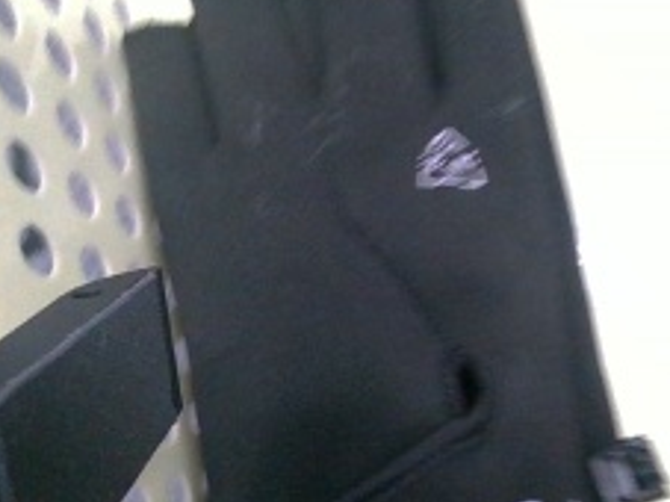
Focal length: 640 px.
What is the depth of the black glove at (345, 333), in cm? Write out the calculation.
True size ~ 8.7 cm
Endpoints: (194, 360), (583, 292)
Size in the image = sqrt((583 - 194)**2 + (360 - 292)**2) = 395 px
Depth = focal length * true size / size in the image = 640 * 8.7 / 395 = 14.1 cm
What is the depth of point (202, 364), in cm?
13.3
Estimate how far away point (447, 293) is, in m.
0.135
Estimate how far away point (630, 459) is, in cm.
14.2
